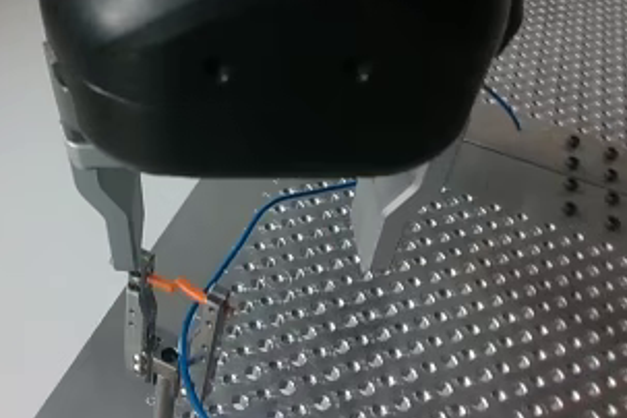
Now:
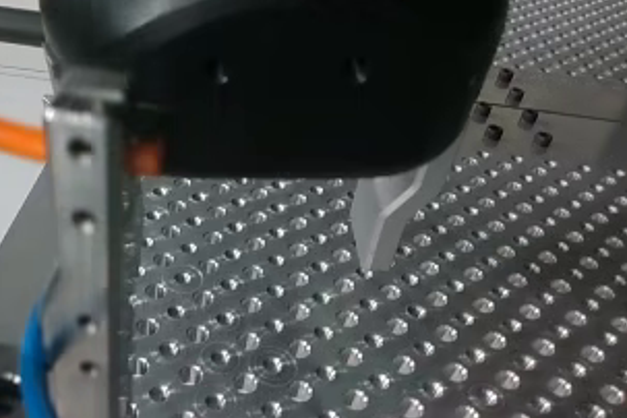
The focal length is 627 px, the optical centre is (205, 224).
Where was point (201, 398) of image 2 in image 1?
[267, 361]
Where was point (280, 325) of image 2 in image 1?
[333, 326]
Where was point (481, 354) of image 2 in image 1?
[469, 383]
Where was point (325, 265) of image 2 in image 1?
[381, 292]
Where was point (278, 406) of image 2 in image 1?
[314, 379]
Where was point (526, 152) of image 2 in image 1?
[590, 232]
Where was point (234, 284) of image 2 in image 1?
[311, 291]
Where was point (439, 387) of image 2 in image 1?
[428, 396]
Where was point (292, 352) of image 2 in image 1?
[336, 347]
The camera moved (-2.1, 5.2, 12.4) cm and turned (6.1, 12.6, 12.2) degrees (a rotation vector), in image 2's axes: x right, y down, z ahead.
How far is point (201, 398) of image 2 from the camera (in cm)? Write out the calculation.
In image 1: (267, 361)
Lens distortion: small
With the camera's turn undone = (267, 361) rotated by (-6.1, -12.6, -12.2) degrees = (165, 430)
Parallax in x = 165 - 201 = -36 px
Pixels from centre = 165 - 205 = -40 px
Depth = (focal length * move right - pixels from centre * move ahead) / parallax = (627 * (-2.1) - (-40) * 12.4) / (-36) = (-1316.7 - (-496)) / (-36) = -820.7 / (-36) = 22.8 cm
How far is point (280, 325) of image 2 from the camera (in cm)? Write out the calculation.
In image 1: (333, 326)
Lens distortion: small
With the camera's turn undone = (333, 326) rotated by (-6.1, -12.6, -12.2) degrees = (221, 377)
Parallax in x = 221 - 280 = -59 px
Pixels from centre = 221 - 205 = 16 px
Depth = (focal length * move right - pixels from centre * move ahead) / parallax = (627 * (-2.1) - 16 * 12.4) / (-59) = (-1316.7 - 198.4) / (-59) = -1515.1 / (-59) = 25.7 cm
